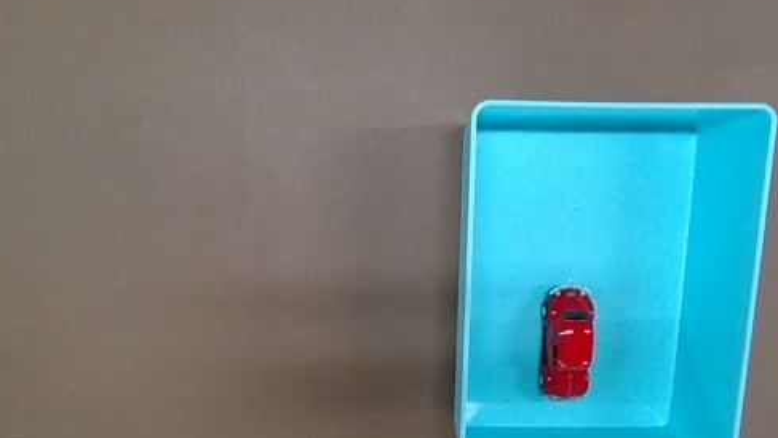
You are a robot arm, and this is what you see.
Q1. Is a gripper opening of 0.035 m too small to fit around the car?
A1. Yes

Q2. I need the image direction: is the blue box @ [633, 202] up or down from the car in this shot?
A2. up

